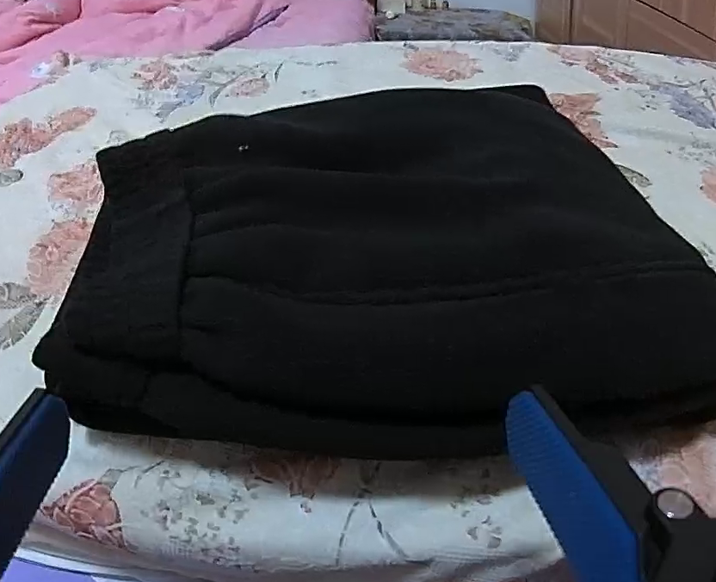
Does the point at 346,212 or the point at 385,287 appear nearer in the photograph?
the point at 385,287

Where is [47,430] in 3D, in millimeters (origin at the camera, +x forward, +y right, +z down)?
(91, -61, 29)

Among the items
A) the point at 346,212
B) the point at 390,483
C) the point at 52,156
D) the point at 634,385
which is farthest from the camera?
the point at 52,156

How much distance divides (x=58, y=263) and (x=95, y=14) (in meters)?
1.383

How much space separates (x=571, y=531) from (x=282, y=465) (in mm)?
138

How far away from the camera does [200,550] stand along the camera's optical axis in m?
0.184

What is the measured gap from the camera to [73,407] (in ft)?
0.644

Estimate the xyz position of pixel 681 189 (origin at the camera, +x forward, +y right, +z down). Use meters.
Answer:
(0.342, 0.247, -0.069)

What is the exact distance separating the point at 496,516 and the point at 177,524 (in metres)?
0.122

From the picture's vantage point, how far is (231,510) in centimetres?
19.0

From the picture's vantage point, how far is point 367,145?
278mm

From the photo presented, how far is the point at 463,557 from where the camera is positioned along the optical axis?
7.01 inches

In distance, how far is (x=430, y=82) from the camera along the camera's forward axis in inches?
19.73

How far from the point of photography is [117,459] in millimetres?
202

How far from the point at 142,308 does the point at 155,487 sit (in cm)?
7.6

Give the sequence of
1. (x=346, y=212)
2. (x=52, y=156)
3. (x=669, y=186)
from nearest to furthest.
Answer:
(x=346, y=212) → (x=669, y=186) → (x=52, y=156)

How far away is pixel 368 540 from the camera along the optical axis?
182mm

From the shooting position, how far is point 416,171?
0.877 feet

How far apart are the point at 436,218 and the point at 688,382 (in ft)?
0.416

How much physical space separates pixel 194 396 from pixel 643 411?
0.534 feet

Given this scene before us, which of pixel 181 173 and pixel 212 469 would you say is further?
pixel 181 173

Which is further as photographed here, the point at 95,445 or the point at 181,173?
the point at 181,173

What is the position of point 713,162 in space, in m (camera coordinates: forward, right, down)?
(0.374, 0.313, -0.101)
